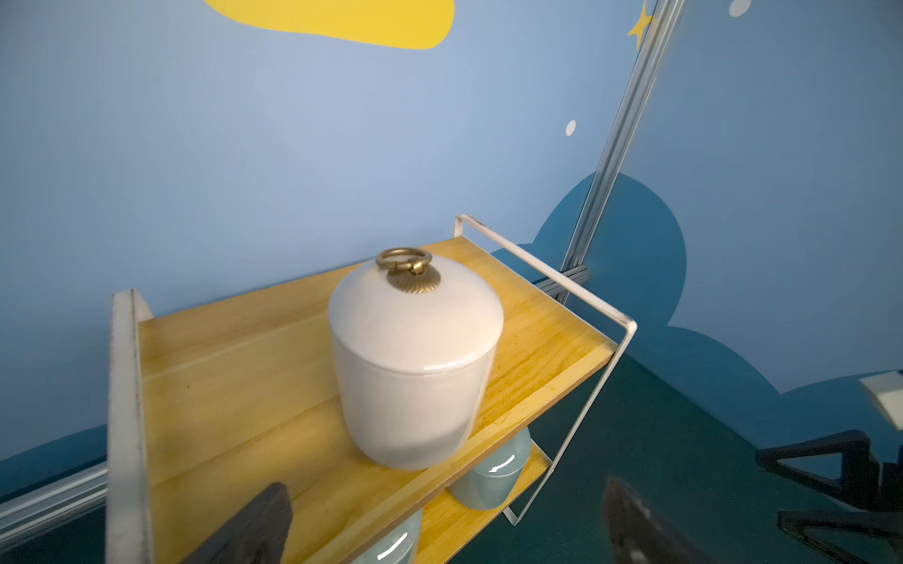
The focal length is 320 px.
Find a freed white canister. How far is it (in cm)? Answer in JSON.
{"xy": [415, 310], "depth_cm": 12.2}
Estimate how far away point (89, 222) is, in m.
0.283
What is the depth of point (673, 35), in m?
0.574
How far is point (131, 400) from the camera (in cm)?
14.4
